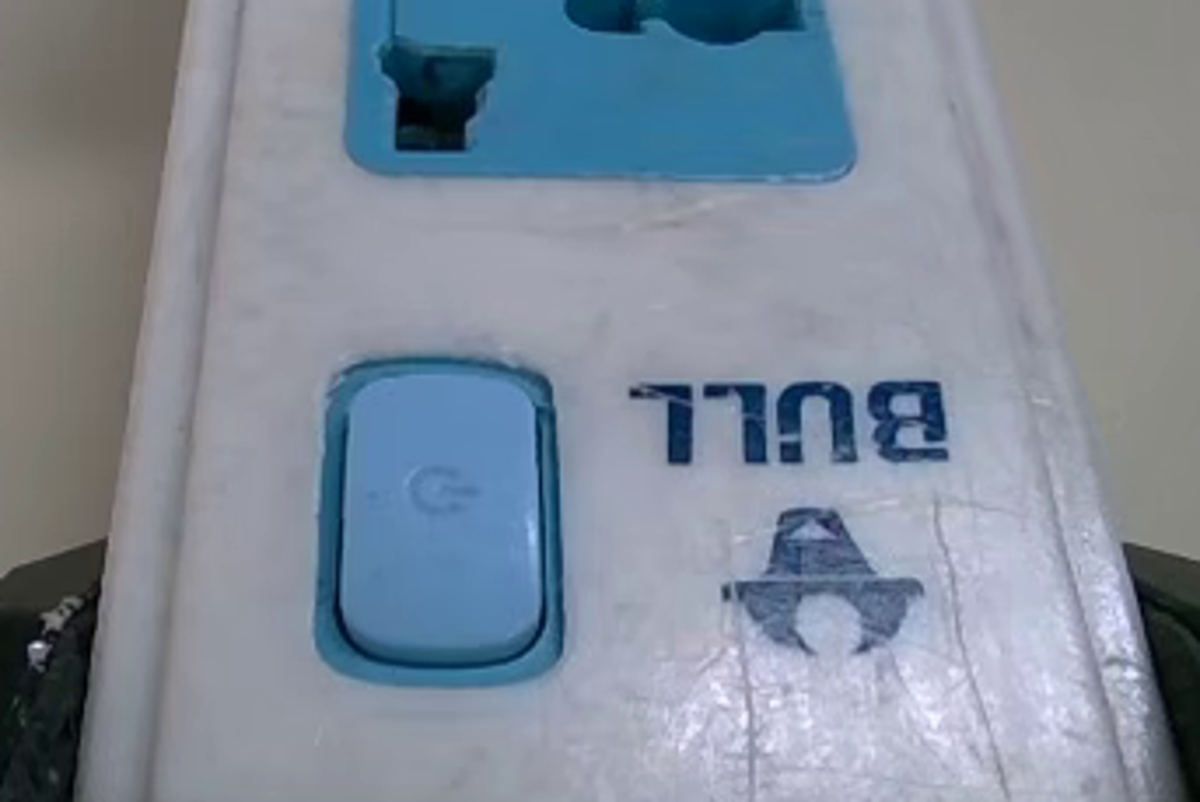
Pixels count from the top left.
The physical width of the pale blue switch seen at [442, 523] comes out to 1.1 cm.
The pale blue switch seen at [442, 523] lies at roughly 7.5 cm from the camera.
